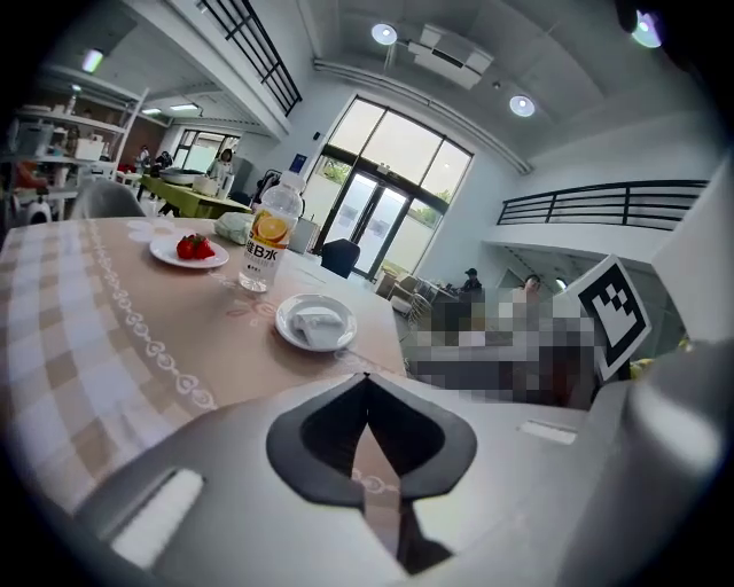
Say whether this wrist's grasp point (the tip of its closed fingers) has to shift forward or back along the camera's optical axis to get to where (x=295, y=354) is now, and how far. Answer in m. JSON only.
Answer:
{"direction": "forward", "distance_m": 0.082}

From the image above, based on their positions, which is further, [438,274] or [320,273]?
[438,274]

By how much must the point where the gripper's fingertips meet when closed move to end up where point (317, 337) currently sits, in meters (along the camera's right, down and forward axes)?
(-0.069, 0.006, 0.096)

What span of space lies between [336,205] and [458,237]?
9.813ft

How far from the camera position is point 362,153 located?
3.46 meters

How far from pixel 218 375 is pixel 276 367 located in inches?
2.32

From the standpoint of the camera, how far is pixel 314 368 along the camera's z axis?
18.9cm

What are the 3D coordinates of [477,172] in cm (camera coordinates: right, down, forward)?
(268.6, -284.8, 329.7)

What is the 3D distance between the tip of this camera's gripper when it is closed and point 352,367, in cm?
12.5

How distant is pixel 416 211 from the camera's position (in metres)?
3.80

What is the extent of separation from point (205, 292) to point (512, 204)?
17.551 ft

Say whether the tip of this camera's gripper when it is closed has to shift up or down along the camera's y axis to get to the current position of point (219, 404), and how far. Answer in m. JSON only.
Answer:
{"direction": "down", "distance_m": 0.037}

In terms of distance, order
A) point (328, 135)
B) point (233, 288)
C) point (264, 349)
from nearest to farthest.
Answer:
1. point (264, 349)
2. point (233, 288)
3. point (328, 135)

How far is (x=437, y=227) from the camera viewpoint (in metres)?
3.83

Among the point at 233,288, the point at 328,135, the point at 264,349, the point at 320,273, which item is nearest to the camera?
the point at 264,349

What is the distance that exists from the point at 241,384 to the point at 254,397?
1.7 cm

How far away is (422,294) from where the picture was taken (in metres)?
3.31

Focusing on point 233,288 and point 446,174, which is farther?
point 446,174

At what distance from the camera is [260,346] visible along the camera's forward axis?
0.573 feet

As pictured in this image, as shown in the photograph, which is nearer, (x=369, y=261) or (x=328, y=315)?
(x=328, y=315)

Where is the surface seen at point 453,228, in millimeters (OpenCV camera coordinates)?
(2035, -1437, 3688)

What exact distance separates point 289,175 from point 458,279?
173.55 inches

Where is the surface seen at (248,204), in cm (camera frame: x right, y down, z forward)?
(-119.0, -86.3, 144.9)

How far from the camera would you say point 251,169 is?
3248 mm

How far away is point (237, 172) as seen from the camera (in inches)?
116.13

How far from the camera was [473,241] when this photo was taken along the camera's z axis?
3.73 metres

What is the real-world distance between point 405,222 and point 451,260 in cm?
141.2
